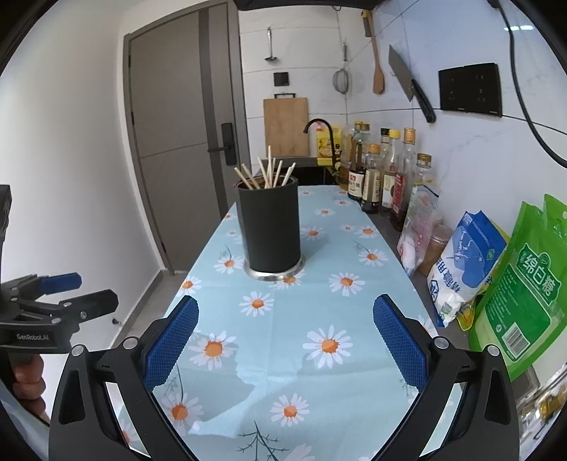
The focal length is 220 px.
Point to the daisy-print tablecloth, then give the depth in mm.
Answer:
(283, 354), 251 mm

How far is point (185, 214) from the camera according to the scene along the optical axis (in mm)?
1527

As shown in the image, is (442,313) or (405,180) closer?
(442,313)

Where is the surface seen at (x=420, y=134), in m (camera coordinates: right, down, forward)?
(0.338, -0.249, 0.417)

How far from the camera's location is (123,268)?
1.301m

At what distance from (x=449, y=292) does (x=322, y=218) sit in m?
0.394

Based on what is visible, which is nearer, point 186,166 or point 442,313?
point 442,313

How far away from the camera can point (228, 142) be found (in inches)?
49.32

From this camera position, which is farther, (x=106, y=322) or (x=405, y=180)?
(x=106, y=322)

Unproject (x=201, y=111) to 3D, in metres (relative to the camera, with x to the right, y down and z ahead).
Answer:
(-0.516, -0.790, 1.160)

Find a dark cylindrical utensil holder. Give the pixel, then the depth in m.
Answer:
(269, 227), 0.344 m

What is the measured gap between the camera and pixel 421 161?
1.189ft

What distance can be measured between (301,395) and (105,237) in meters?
1.552

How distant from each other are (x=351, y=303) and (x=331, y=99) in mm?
1196

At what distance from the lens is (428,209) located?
1.013ft

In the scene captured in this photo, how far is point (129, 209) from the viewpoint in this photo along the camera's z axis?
137.7cm

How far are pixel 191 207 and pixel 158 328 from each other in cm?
156.7

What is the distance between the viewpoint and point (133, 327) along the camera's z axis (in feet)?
4.131

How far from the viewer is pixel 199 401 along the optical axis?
19.0 centimetres
